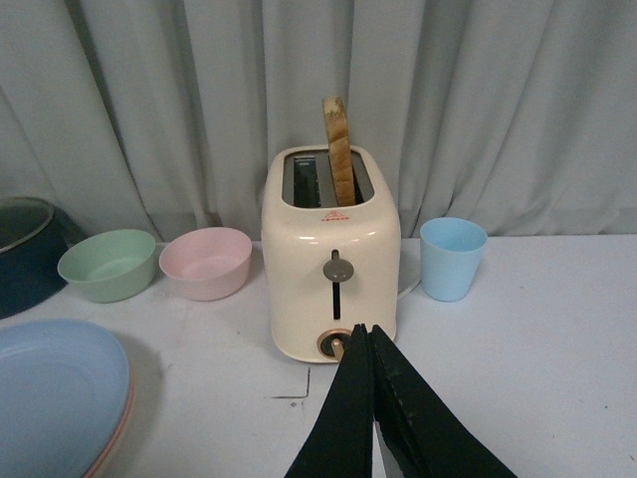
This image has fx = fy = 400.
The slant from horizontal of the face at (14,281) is 86 degrees.
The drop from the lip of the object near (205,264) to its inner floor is 0.039 metres.
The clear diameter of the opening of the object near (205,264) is 0.107 metres.
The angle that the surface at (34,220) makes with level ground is 1 degree.
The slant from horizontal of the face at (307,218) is 5 degrees.
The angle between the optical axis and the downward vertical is 56 degrees.
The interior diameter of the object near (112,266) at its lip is 0.108 metres.
